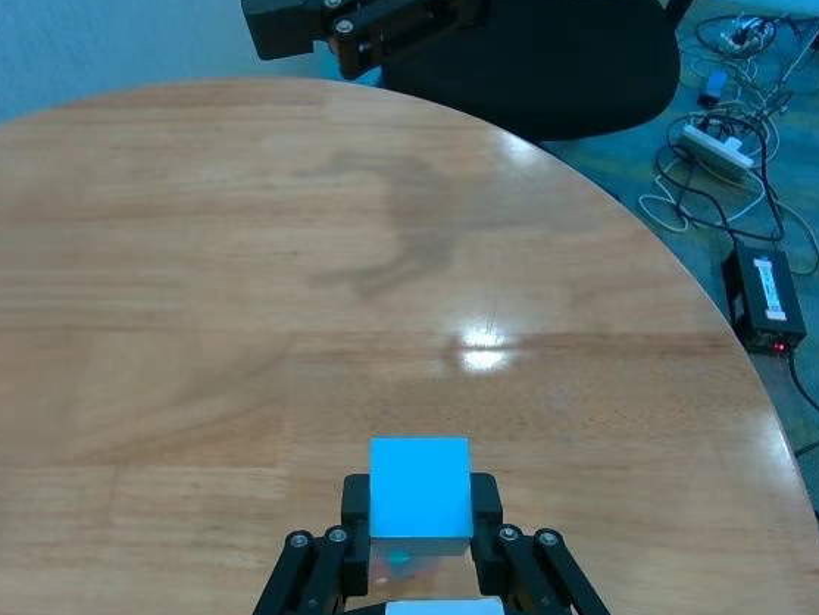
**With the gripper opened to 2 in, will the light blue block @ (422, 500) fit between the fingers? Answer in JSON.**
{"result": true}

**Tell me the distance between the camera and the light blue block @ (422, 500). Use inches. Answer in JSON.**
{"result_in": 6.5}

